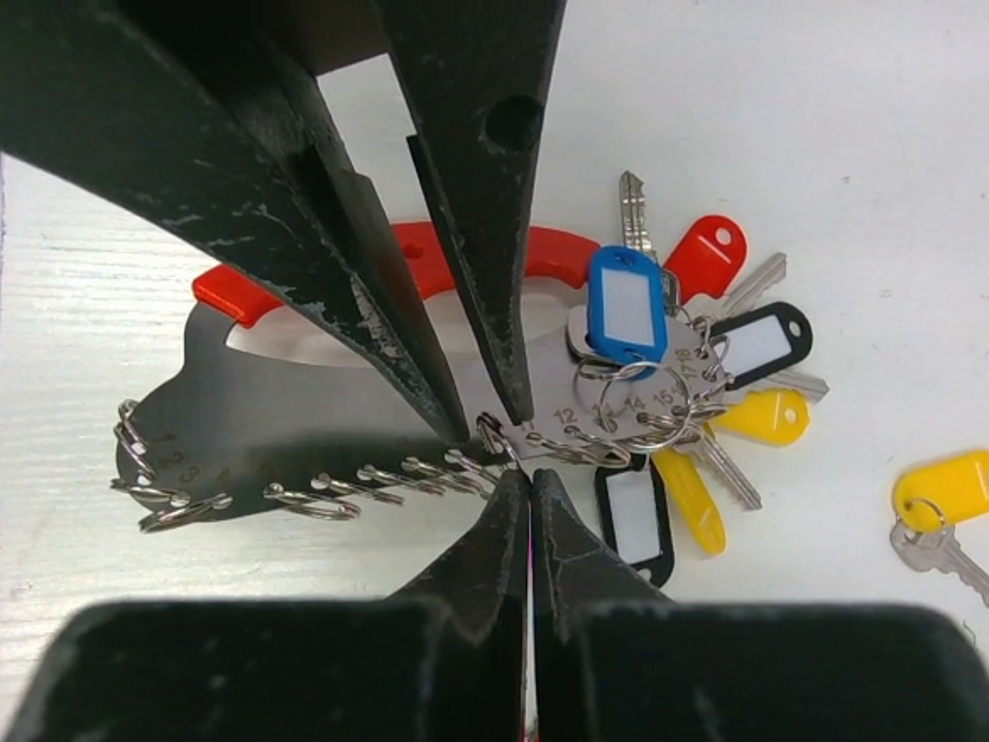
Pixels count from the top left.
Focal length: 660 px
how far do the fingers have to go forward to get to the red loop handle seen at <558, 254>
(A) 0.122 metres
(B) 0.052 metres
(C) 0.080 metres
(D) 0.034 metres
(C) 0.080 metres
How far ahead of the fingertips, along the gripper's axis, is the loose yellow-tagged key seen at <947, 491>?
(A) 0.081 metres
(B) 0.039 metres
(B) 0.039 metres
For alignment with the red loop handle seen at <558, 254>, what lateral step should the arm take? (in m)
right by 0.007 metres
Where's the loose yellow-tagged key seen at <947, 491> relative to the claw, left or right?
(A) left
(B) right
(B) right
